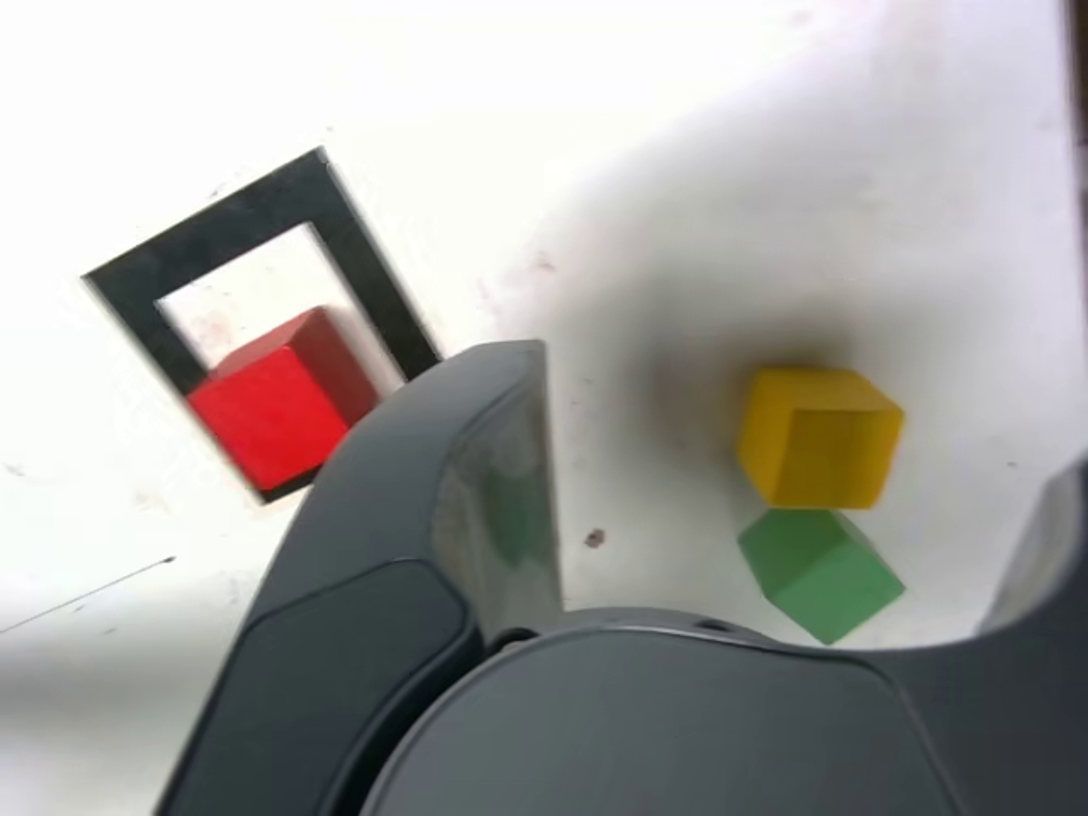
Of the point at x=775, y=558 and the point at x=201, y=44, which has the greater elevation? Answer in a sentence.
It's the point at x=775, y=558.
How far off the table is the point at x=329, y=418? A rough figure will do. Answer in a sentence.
It's 4 centimetres up.
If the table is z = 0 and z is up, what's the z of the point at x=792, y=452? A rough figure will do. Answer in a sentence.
It's 4 centimetres up.
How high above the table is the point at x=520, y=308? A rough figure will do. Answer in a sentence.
It's 0 centimetres up.
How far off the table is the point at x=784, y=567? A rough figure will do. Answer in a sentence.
It's 3 centimetres up.
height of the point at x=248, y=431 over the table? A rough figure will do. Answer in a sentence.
It's 4 centimetres up.
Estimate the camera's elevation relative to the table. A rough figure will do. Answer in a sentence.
It's 23 centimetres up.
